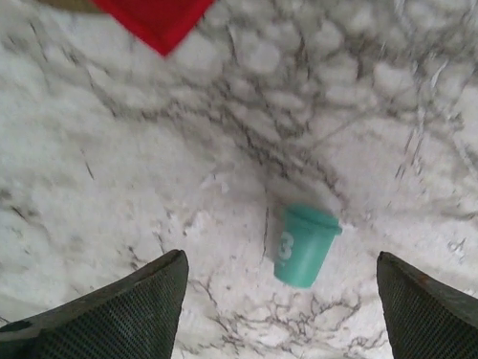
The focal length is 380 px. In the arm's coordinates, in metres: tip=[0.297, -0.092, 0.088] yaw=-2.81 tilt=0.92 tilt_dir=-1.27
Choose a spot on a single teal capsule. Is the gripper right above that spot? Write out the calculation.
Single teal capsule: pixel (305, 246)
Spot straight below the gripper: (268, 249)
Gap right in the image: about 0.020 m
Gap up in the image: about 0.003 m
Image right, in the arm's axes = (cos(yaw), sin(yaw)) = (cos(-2.81), sin(-2.81)) = (-0.946, -0.326)
Image up, in the arm's axes = (-sin(yaw), cos(yaw)) = (0.326, -0.946)
Move = gap right * image right + gap up * image up = 0.020 * (-0.946, -0.326) + 0.003 * (0.326, -0.946) = (-0.018, -0.009) m
Target = tip + move = (0.297, -0.092) + (-0.018, -0.009) = (0.279, -0.101) m
Length of the move = sqrt((-0.018)^2 + (-0.009)^2) = 0.02012 m
Lined up (within 0.02 m)? 0.02012 >= 0.02, so no
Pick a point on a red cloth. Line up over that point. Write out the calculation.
Red cloth: pixel (151, 7)
Spot straight below the gripper: (268, 249)
Gap right in the image: about -0.070 m
Gap up in the image: about 0.144 m
Image right, in the arm's axes = (cos(yaw), sin(yaw)) = (cos(-2.81), sin(-2.81)) = (-0.946, -0.326)
Image up, in the arm's axes = (-sin(yaw), cos(yaw)) = (0.326, -0.946)
Move = gap right * image right + gap up * image up = -0.070 * (-0.946, -0.326) + 0.144 * (0.326, -0.946) = (0.113, -0.113) m
Target = tip + move = (0.297, -0.092) + (0.113, -0.113) = (0.410, -0.205) m
Length of the move = sqrt(0.113^2 + (-0.113)^2) = 0.160 m
Already lined up (within 0.02 m)? 0.160 >= 0.02, so no
